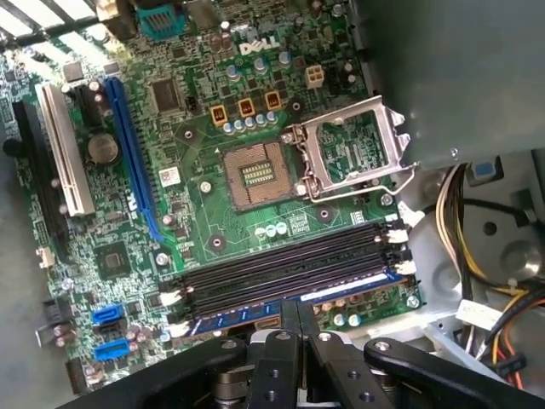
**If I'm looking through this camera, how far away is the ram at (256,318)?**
Approx. 20.4 cm

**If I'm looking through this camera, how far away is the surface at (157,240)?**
Approx. 22.6 cm

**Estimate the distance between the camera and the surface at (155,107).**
Approx. 22.5 cm

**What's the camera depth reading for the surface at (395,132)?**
Approx. 20.0 cm

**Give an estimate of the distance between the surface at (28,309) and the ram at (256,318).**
Approx. 14.3 cm

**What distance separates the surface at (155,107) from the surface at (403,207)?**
Approx. 18.3 cm

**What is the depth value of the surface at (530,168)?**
Approx. 23.8 cm

